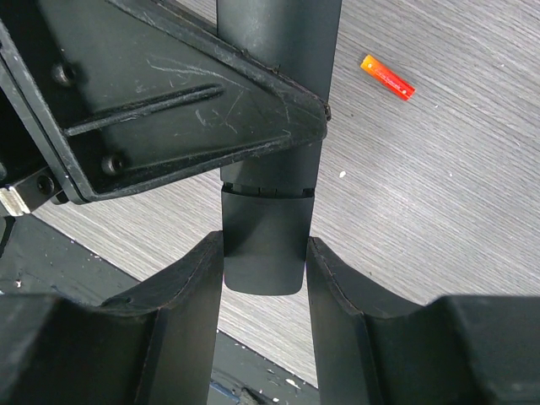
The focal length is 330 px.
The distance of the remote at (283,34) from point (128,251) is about 27cm.
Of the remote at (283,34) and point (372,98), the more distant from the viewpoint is point (372,98).
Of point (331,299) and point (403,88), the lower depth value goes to point (331,299).
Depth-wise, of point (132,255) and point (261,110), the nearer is point (261,110).
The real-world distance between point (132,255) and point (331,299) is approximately 28cm.
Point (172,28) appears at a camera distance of 9cm.
